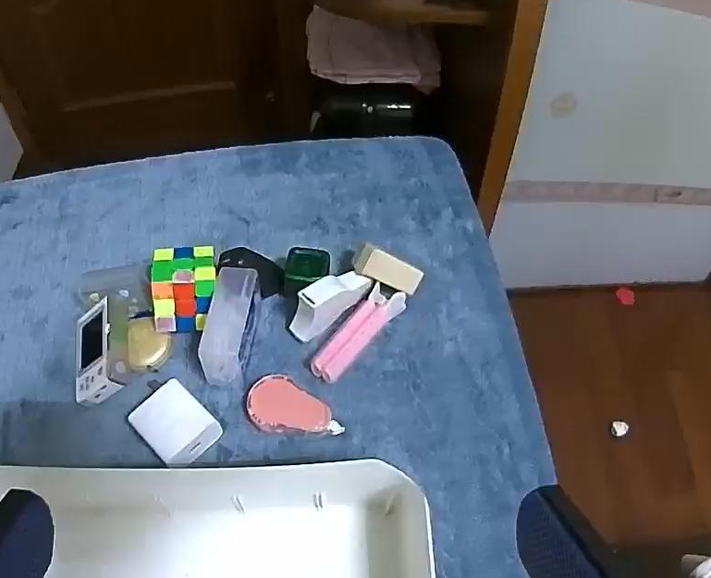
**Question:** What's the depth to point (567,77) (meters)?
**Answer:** 0.874 m.

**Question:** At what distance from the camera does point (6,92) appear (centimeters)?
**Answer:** I'd estimate 137.8 cm.

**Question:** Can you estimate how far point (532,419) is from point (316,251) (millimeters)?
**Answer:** Just about 239 mm.

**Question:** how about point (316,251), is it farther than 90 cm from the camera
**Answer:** no

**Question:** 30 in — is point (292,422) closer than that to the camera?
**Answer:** yes

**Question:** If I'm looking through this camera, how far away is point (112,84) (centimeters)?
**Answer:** Point (112,84) sits about 145.5 cm away.

